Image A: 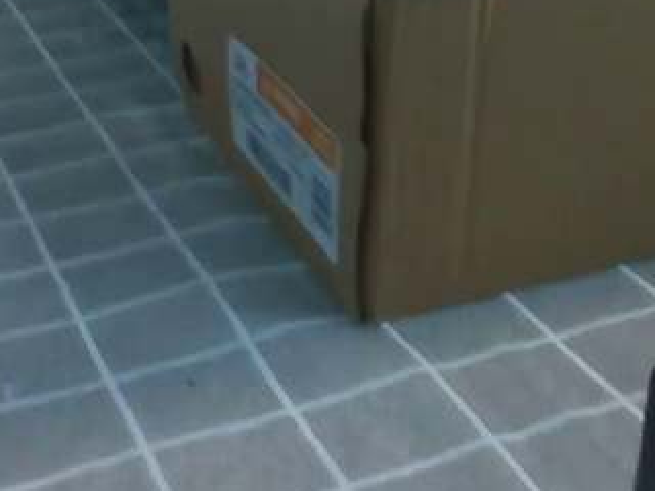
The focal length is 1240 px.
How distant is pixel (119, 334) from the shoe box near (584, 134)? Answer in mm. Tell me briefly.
About 173 mm apart.
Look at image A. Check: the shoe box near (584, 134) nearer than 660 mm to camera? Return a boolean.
True
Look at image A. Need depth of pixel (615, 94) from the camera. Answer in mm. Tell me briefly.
Maybe 421 mm.
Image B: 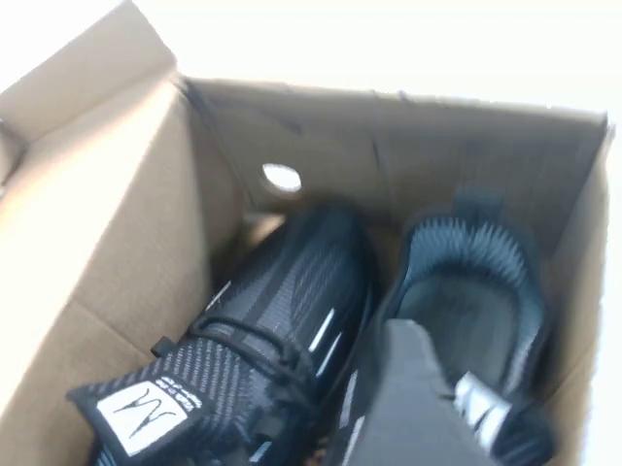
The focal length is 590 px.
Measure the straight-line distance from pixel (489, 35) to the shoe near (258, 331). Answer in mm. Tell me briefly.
roughly 313 mm
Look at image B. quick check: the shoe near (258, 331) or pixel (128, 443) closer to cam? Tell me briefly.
Pixel (128, 443), I think.
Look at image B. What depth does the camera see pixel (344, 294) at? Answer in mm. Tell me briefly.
307 mm or so.
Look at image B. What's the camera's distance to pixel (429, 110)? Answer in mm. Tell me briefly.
Somewhere near 261 mm.
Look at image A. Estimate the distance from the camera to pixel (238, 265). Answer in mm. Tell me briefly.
466 mm, roughly.
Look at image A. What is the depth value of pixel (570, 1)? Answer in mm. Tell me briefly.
Roughly 393 mm.
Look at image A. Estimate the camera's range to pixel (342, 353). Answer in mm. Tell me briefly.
Depth: 419 mm.
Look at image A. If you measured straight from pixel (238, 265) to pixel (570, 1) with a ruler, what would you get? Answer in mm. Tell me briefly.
It comes to 156 mm.
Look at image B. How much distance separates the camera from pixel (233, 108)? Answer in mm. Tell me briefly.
Roughly 302 mm.
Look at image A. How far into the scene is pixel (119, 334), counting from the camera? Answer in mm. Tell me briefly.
Estimated at 428 mm.
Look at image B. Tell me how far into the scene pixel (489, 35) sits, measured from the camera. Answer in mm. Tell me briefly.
The depth is 455 mm.
